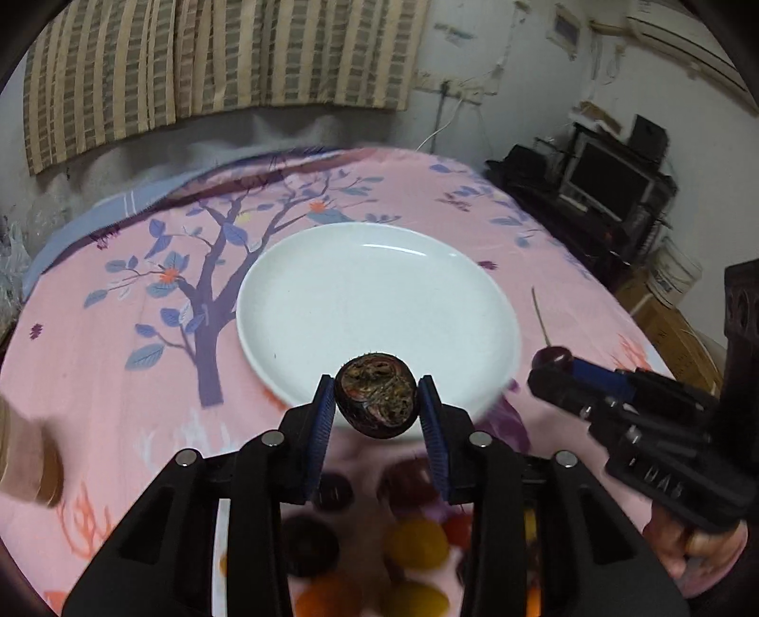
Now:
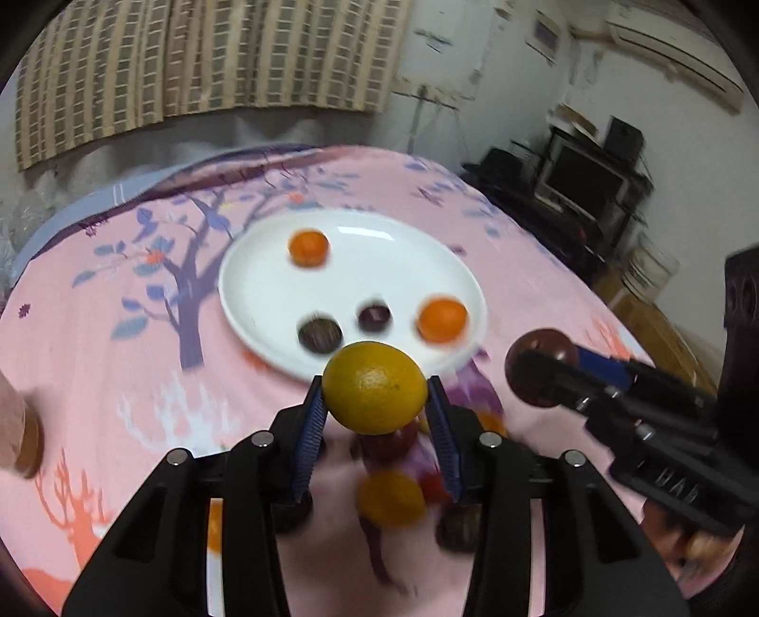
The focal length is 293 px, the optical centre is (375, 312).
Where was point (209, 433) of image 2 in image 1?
hidden
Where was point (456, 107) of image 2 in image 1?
[479, 103]
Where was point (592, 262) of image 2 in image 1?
[616, 265]
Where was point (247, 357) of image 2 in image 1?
[270, 398]
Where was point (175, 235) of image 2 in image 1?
[190, 250]
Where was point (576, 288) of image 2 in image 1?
[605, 304]
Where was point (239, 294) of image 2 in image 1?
[258, 323]
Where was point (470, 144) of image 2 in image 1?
[494, 141]
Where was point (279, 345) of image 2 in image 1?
[300, 386]
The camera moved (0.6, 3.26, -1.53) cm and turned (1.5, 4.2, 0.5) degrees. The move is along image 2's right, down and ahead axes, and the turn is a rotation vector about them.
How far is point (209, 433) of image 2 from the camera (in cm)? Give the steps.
In image 1: hidden, so can't triangulate
Depth by eye ≈ 16.4 cm
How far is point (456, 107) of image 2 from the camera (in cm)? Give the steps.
In image 1: (479, 103)
Lens distortion: too large to triangulate
Depth by eye ≈ 104.3 cm
